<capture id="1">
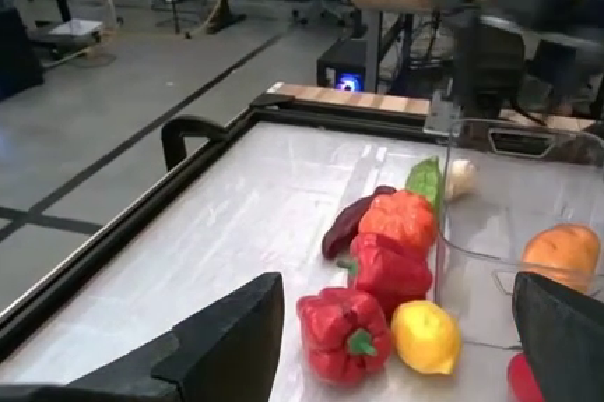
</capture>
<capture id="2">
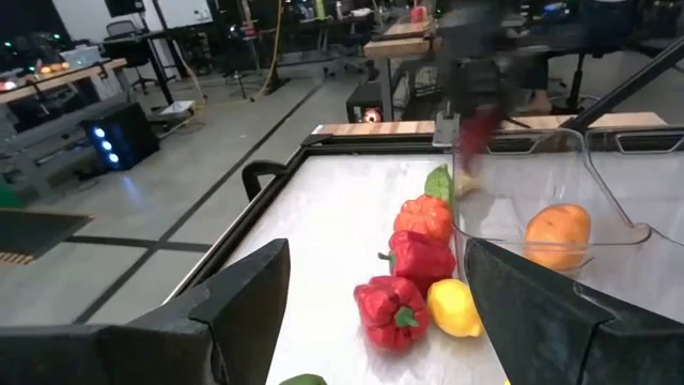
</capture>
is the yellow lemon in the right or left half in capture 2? right
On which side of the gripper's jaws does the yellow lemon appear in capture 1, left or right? right
